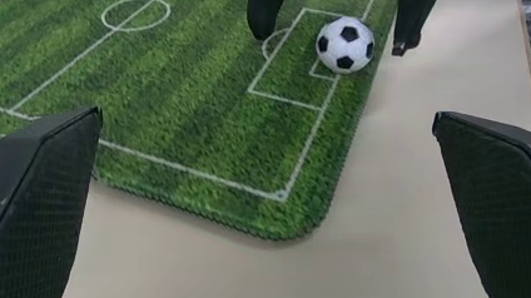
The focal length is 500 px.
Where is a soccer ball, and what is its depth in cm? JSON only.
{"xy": [345, 43], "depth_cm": 19.2}
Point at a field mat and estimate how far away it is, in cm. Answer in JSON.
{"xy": [83, 68], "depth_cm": 20.4}
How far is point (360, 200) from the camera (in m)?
0.149
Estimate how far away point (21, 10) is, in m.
0.248
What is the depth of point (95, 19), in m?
0.240
